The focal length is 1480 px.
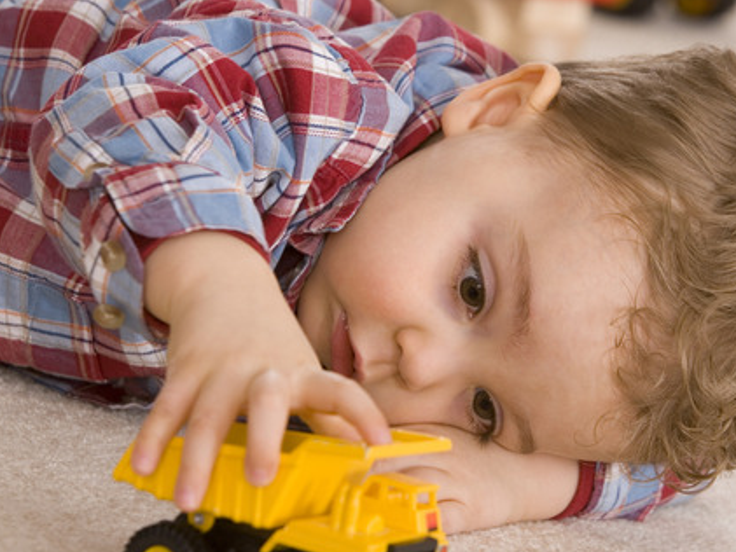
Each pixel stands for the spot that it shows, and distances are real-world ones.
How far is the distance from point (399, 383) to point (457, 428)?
0.18ft

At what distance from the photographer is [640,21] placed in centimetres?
240

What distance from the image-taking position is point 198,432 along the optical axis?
1.97ft

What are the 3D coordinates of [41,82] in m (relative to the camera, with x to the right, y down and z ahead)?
(-0.20, -0.12, 0.92)

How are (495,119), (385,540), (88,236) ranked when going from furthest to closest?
(495,119)
(88,236)
(385,540)

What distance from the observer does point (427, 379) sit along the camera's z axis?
76 cm

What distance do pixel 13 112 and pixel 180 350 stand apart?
344 mm

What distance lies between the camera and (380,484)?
615 millimetres

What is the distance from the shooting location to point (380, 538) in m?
0.60

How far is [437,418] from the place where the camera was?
79 centimetres

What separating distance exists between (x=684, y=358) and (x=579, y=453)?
0.08 metres

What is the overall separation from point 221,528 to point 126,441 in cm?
20

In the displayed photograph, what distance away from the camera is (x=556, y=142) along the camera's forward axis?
0.83 metres

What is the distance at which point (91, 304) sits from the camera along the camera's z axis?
84 centimetres

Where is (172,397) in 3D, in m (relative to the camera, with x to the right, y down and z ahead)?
(-0.08, 0.05, 0.62)

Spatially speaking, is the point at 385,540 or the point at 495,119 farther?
the point at 495,119

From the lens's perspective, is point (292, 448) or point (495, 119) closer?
point (292, 448)

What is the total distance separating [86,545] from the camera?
673mm

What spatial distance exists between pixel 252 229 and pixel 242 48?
0.18 meters

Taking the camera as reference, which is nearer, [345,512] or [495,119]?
[345,512]

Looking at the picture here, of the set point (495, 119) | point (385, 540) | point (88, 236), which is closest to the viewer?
point (385, 540)

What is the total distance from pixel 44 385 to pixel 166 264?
0.72ft

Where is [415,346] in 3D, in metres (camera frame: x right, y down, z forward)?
(0.02, 0.04, 0.76)
